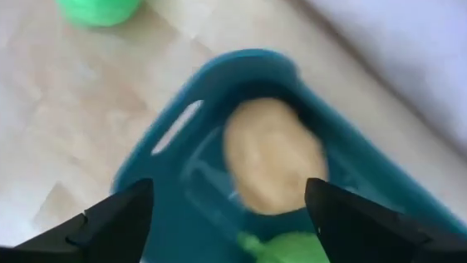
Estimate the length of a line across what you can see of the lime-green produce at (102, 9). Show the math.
Actual size: about 3.7 cm
Edge pixels: (63, 9), (135, 9)
Size in pixels = 135 - 63 = 72 px
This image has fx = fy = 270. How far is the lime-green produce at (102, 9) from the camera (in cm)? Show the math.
Distance = focal length * actual size / size in pixels = 270 * 3.7 / 72 = 13.9 cm
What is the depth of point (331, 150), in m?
0.147
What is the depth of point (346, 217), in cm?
8.1
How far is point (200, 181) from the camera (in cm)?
16.4
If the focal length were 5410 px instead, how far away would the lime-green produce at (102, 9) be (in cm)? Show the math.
Distance = focal length * actual size / size in pixels = 5410 * 3.7 / 72 = 278.0 cm
